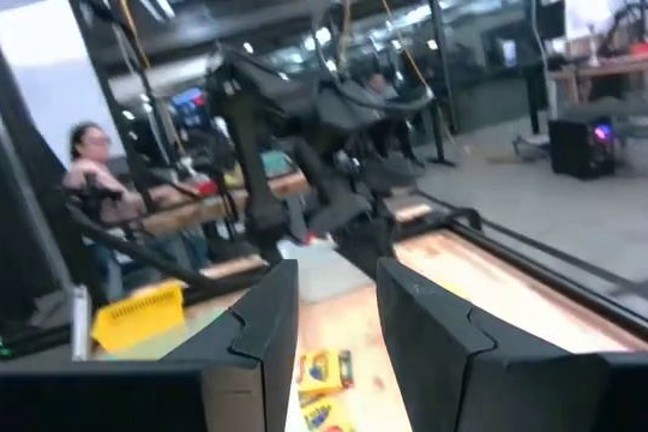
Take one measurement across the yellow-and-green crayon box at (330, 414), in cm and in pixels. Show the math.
Physical size ≈ 4.8 cm
Edge pixels: (303, 414), (347, 414)
Apparent size = 347 - 303 = 44 px
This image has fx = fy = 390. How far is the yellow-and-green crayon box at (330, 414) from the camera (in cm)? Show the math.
Distance from the camera = focal length * physical size / apparent size = 390 * 4.8 / 44 = 42.5 cm
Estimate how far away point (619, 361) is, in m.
0.036
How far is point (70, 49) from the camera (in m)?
3.037
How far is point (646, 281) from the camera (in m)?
1.769
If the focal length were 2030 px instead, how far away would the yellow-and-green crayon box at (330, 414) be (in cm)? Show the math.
Distance from the camera = focal length * physical size / apparent size = 2030 * 4.8 / 44 = 221.5 cm
